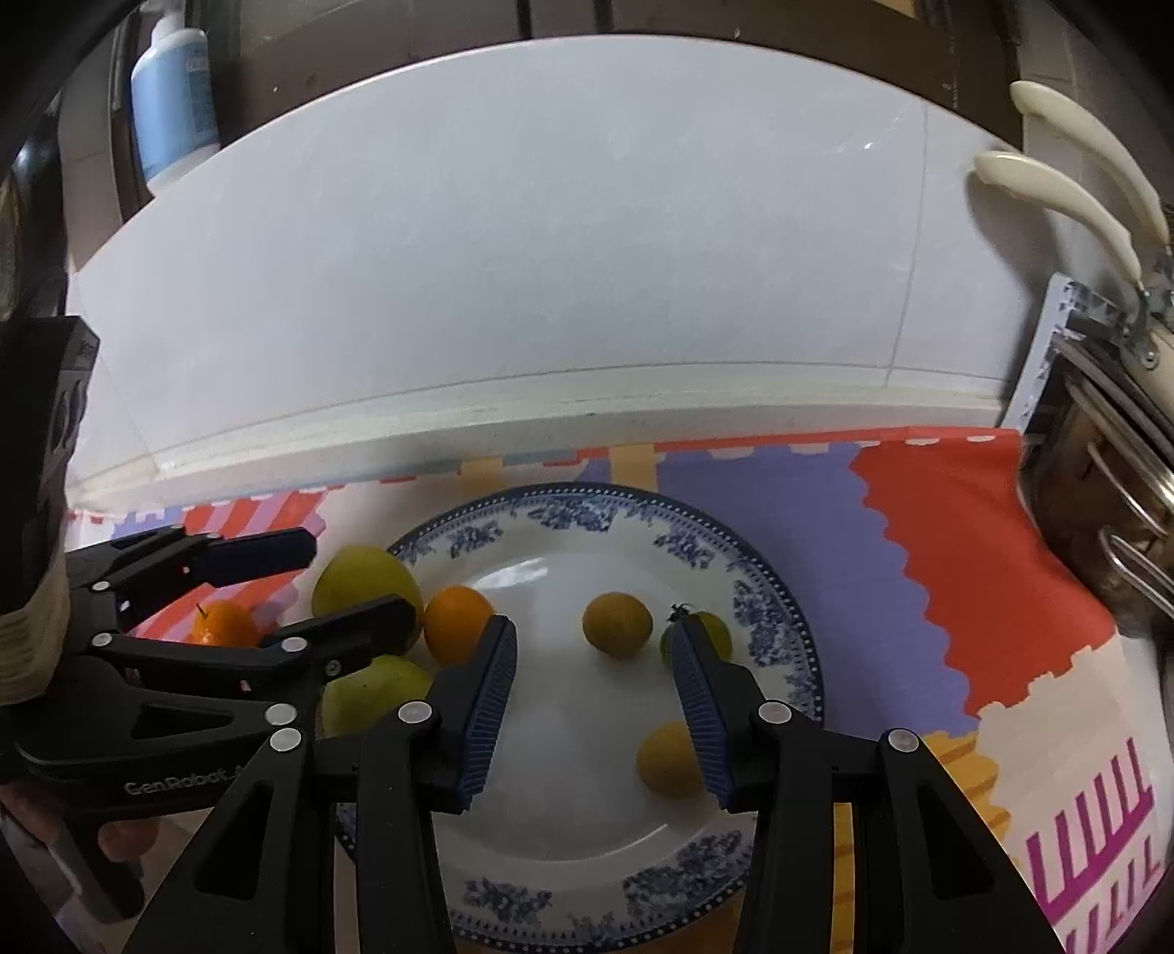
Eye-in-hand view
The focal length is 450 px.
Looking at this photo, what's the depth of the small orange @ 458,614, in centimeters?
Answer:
17.0 cm
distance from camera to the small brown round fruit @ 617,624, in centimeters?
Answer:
16.9 cm
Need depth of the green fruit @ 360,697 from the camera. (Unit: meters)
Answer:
0.127 m
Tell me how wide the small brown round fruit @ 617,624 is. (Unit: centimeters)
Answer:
2.7 cm
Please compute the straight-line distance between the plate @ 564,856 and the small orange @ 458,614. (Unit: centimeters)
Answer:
10.1 cm
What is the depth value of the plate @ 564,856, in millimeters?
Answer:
121 mm
